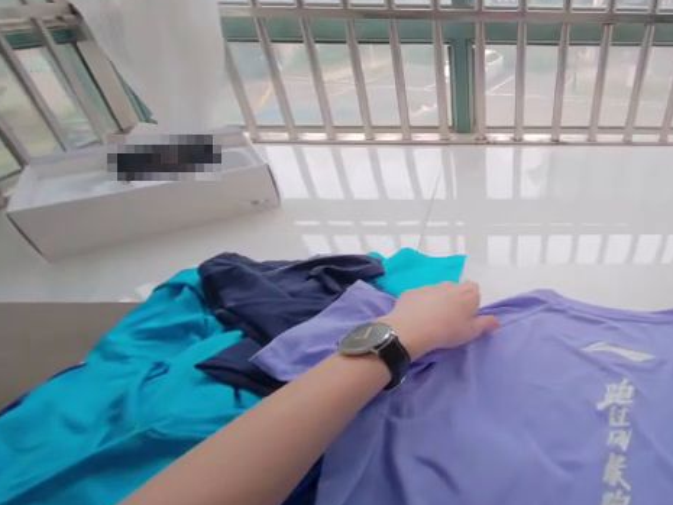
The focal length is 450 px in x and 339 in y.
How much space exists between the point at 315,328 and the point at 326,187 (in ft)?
3.45

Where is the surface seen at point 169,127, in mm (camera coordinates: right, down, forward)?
(-420, -436, 1353)

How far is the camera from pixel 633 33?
0.76 metres

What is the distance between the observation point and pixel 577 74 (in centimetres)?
89.9

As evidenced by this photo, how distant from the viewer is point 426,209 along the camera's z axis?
142.2cm

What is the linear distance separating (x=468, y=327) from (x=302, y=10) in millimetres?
998

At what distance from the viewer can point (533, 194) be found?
123.6cm

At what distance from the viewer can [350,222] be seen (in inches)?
64.21

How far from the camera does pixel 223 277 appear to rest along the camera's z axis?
64.1 centimetres

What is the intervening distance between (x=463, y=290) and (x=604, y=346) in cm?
17.0

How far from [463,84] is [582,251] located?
828mm

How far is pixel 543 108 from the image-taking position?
0.99m

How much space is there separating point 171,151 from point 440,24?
0.69 m

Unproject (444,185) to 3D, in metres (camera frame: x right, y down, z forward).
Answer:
(0.298, -0.249, 1.321)

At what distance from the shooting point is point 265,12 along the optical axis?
1.03 m

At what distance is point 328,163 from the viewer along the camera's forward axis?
136.7 cm

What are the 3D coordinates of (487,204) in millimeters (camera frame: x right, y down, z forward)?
(438, -176, 1342)

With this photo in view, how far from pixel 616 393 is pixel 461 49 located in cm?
101.8
